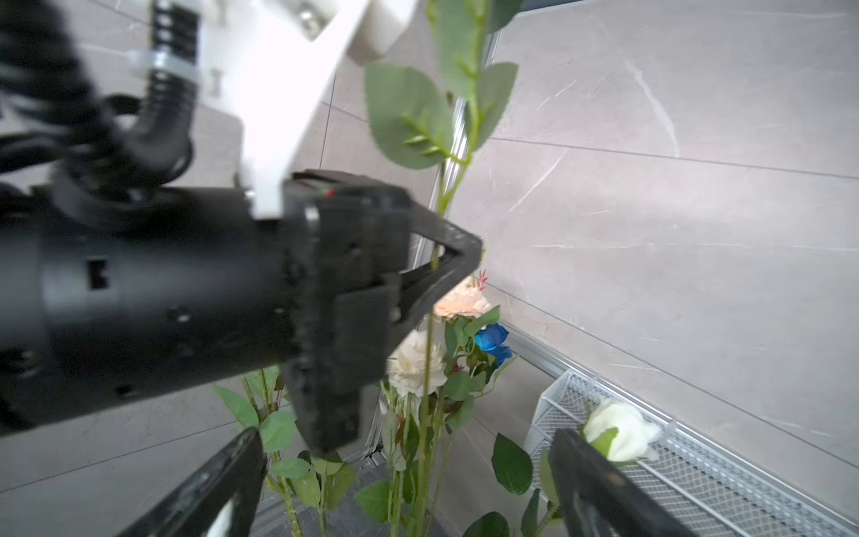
Which way should the white bloom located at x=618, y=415 slide to get closer to the centre of the photo, left or right?
left
Dragging the white bloom to the right in the image: away from the centre or toward the centre?
away from the centre
